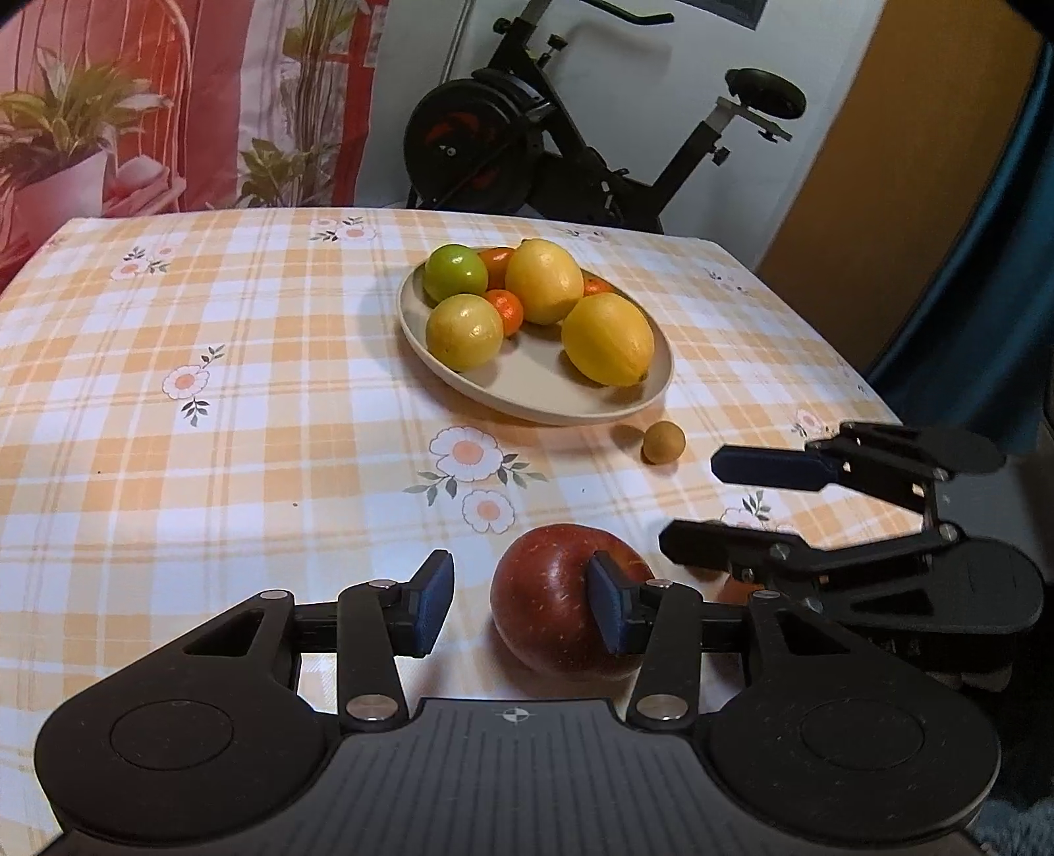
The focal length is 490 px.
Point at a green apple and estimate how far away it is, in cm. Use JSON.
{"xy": [454, 271], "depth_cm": 31.4}
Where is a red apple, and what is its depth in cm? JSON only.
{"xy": [553, 619], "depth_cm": 14.4}
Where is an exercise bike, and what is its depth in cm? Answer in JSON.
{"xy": [527, 132], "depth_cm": 111.9}
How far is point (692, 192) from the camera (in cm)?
127.8
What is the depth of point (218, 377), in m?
0.252
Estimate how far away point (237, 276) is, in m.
0.320
